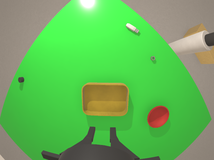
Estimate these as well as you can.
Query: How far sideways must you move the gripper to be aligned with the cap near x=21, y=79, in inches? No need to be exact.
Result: left 13 in
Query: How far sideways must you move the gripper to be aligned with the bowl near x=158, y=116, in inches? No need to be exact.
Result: right 7 in
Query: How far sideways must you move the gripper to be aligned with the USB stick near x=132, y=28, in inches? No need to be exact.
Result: right 3 in
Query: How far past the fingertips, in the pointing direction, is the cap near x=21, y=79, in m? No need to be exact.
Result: 0.16 m
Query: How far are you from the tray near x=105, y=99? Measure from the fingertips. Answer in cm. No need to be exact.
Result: 18 cm
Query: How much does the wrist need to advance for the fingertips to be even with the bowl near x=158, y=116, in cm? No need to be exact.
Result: 18 cm
